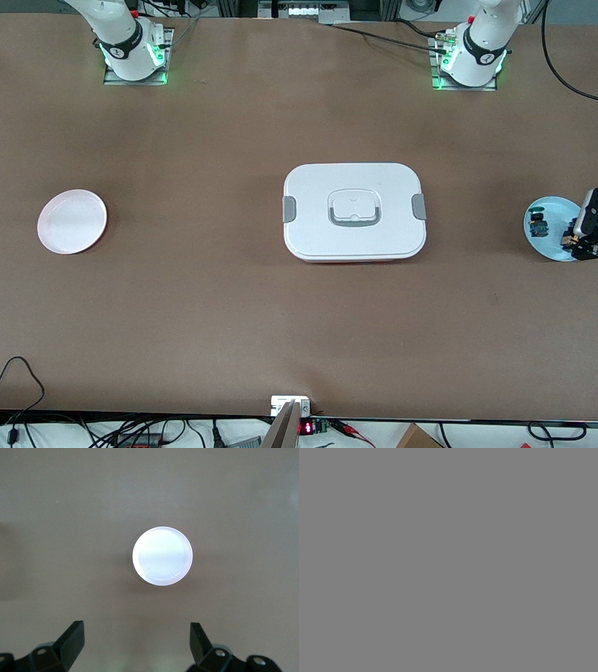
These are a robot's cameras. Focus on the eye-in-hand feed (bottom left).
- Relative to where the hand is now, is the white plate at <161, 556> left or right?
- Horizontally, the white plate at <161, 556> is offset from the gripper to the right.
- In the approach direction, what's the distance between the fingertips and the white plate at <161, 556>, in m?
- The white plate at <161, 556> lies ahead of the gripper tips, along the gripper axis, by 0.409m.
